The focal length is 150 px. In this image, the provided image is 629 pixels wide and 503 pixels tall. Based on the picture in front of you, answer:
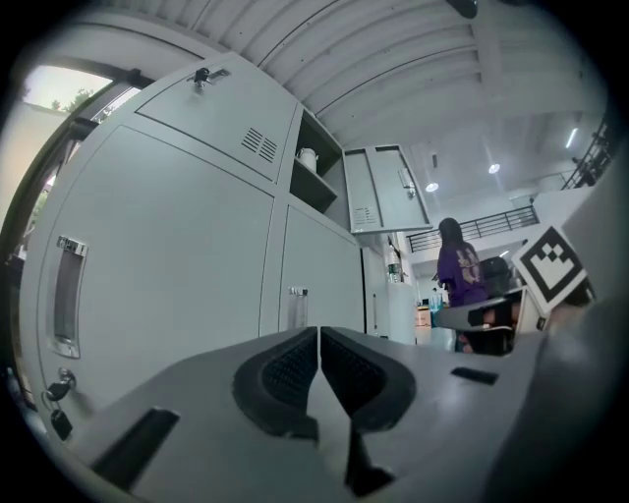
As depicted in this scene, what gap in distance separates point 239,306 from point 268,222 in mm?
128

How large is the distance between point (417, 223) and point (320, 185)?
1.128 feet

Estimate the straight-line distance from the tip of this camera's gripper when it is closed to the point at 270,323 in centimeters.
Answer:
11.5

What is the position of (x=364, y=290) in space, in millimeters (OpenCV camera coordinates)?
(142, 113, 430)

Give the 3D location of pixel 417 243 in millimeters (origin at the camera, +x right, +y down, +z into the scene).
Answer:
(4090, -404, 5383)

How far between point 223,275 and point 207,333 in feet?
0.223

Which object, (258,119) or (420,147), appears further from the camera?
(420,147)

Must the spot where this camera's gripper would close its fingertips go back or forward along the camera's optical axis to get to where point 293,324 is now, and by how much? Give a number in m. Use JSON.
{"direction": "forward", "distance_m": 0.106}

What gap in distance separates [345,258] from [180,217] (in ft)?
1.121

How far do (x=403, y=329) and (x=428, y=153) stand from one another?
16.132 feet

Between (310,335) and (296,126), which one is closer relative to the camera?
(310,335)

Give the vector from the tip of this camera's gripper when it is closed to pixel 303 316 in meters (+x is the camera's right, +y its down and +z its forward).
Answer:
(-0.031, 0.053, 0.124)

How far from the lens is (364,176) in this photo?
1.684 feet

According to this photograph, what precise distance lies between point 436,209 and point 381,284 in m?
6.423

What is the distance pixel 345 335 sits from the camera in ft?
0.292

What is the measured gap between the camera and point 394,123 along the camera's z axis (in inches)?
44.06

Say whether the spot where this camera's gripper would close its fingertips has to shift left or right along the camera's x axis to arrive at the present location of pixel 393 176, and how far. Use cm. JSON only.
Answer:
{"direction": "right", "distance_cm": 27.5}

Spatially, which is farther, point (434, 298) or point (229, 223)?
point (434, 298)

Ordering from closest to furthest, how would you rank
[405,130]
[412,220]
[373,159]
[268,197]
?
[268,197]
[412,220]
[373,159]
[405,130]

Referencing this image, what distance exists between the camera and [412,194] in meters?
0.436

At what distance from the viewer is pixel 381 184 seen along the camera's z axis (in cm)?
47.8

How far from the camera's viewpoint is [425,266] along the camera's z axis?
4.875m

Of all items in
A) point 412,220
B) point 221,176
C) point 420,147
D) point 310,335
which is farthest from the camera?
point 420,147

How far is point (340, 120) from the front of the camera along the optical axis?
1218 mm

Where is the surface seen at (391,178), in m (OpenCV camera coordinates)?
(0.273, -0.275, 0.477)

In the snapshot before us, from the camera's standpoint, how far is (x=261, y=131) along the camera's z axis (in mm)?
240

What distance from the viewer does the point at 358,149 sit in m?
0.549
